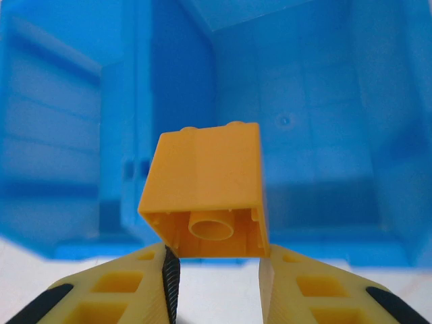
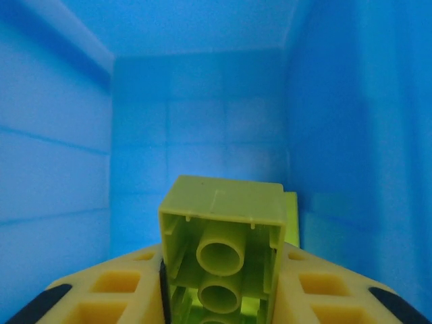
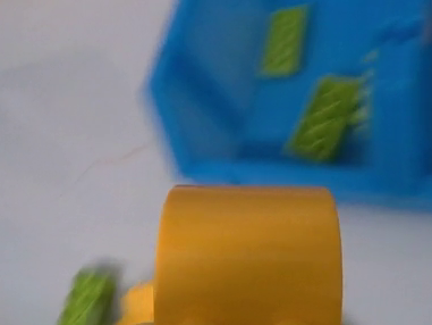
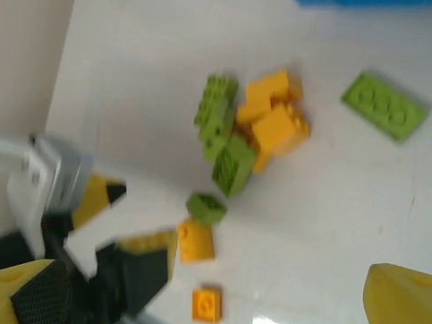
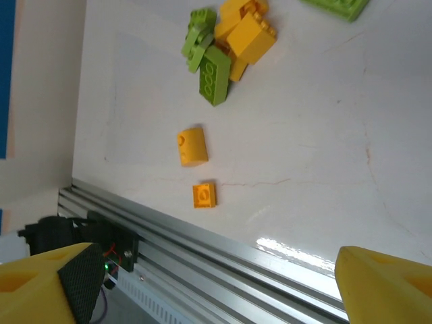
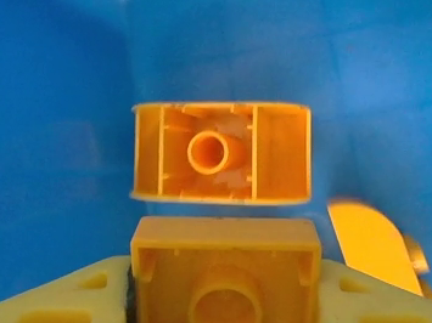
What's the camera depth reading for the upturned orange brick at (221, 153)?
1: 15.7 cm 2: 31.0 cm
1: 15.7 cm
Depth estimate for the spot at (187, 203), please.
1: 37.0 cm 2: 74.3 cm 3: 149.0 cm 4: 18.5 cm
4: 18.5 cm
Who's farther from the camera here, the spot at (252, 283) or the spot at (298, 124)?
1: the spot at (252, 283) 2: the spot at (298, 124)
2: the spot at (298, 124)
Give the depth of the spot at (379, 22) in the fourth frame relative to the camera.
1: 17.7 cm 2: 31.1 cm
2: 31.1 cm
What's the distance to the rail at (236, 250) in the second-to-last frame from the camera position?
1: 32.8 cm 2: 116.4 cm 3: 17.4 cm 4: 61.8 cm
1: 32.8 cm
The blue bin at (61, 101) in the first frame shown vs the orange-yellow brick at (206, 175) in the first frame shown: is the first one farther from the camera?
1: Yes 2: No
1: Yes
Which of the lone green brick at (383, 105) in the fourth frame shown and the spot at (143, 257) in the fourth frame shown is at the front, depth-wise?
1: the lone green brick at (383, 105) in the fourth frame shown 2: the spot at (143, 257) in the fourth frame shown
2: the spot at (143, 257) in the fourth frame shown
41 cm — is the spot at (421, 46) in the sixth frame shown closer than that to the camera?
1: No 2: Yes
2: Yes
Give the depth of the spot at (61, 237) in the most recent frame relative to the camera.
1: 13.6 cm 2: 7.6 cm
1: 13.6 cm
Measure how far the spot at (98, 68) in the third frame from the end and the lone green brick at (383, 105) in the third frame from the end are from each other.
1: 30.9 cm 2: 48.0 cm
2: 48.0 cm
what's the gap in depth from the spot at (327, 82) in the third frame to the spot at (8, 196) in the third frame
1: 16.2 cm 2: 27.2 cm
1: 16.2 cm
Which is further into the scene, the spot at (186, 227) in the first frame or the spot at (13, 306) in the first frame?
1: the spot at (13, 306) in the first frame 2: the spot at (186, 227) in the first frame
1: the spot at (13, 306) in the first frame
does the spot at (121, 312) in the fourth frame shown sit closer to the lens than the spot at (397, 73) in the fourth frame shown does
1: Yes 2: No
1: Yes
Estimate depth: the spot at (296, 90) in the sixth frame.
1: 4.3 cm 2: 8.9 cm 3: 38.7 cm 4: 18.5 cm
4: 18.5 cm
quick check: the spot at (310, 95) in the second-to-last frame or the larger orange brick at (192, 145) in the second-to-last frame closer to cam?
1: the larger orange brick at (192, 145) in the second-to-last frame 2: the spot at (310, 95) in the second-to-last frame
2: the spot at (310, 95) in the second-to-last frame
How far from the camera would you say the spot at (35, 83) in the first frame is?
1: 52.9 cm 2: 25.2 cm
2: 25.2 cm
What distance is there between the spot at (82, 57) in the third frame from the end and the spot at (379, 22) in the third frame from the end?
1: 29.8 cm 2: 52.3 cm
2: 52.3 cm
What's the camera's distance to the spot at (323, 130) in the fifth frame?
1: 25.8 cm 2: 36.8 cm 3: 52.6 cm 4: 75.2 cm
1: 25.8 cm
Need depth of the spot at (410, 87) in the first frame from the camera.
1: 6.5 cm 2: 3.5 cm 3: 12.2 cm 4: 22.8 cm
3: 12.2 cm
